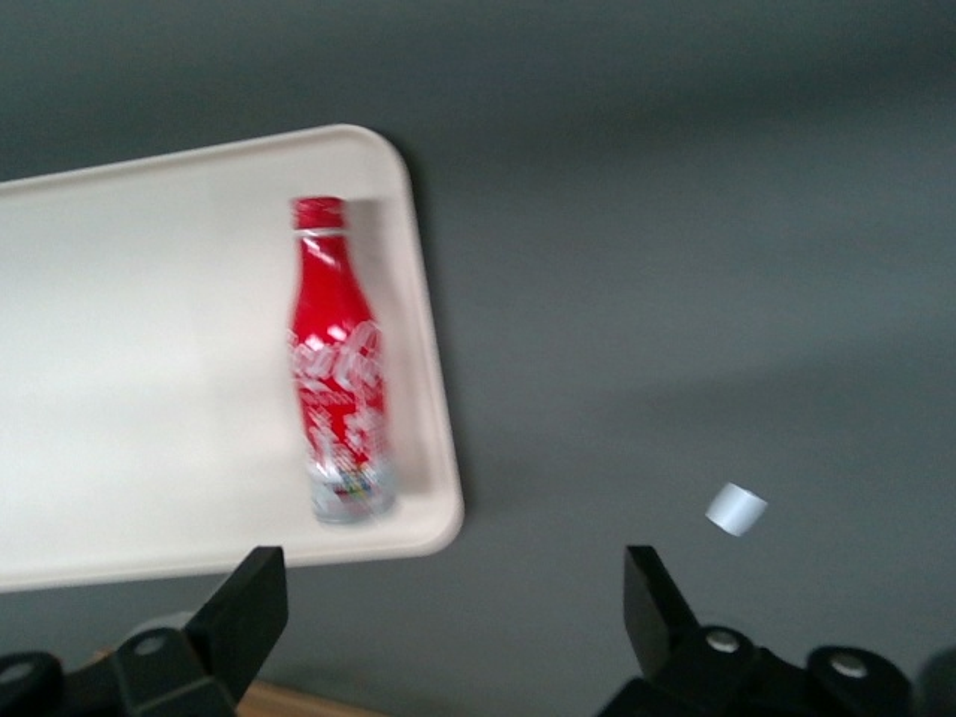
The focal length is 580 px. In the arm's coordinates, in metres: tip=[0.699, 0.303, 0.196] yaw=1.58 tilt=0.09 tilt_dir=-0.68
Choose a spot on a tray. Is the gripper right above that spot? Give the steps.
Tray: pixel (148, 372)
Where the gripper would land: (490, 377)
Gap right in the picture ≈ -0.221 m
Gap up in the picture ≈ 0.006 m
Picture right, in the arm's axes = (cos(yaw), sin(yaw)) = (cos(1.58), sin(1.58)) = (-0.009, 1.000)
Picture up, in the arm's axes = (-sin(yaw), cos(yaw)) = (-1.000, -0.009)
Move = gap right · picture right + gap up · picture up = -0.221 · (-0.009, 1.000) + 0.006 · (-1.000, -0.009) = (-0.004, -0.221) m
New position = tip + move = (0.699, 0.303) + (-0.004, -0.221) = (0.695, 0.082) m
Distance to move = √((-0.004)² + (-0.221)²) = 0.221 m
Lined up (within 0.02 m)? 0.221 ≥ 0.02, so no
